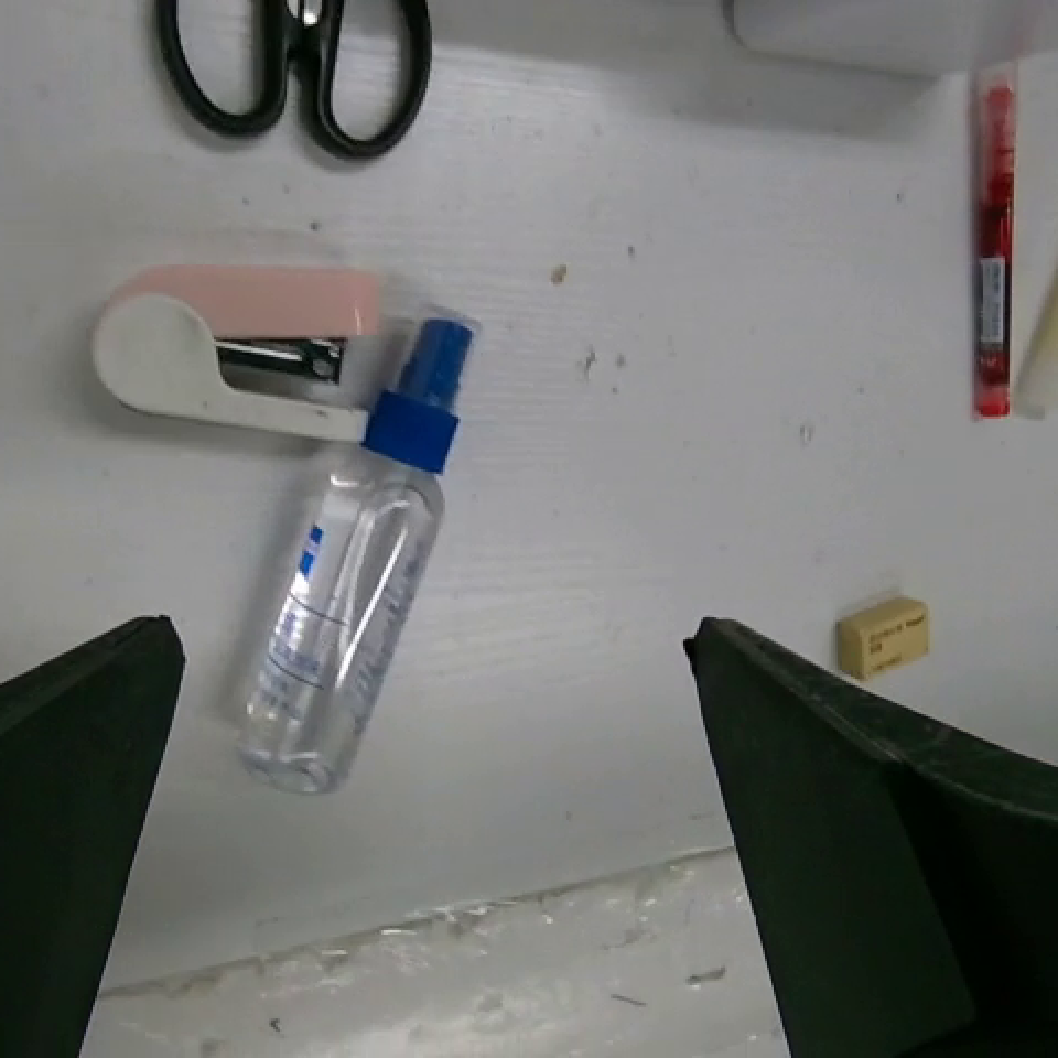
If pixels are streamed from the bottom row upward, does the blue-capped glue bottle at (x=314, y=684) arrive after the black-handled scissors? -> No
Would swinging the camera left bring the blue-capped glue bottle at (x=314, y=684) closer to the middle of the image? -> Yes
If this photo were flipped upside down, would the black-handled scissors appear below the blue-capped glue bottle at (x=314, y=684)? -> Yes
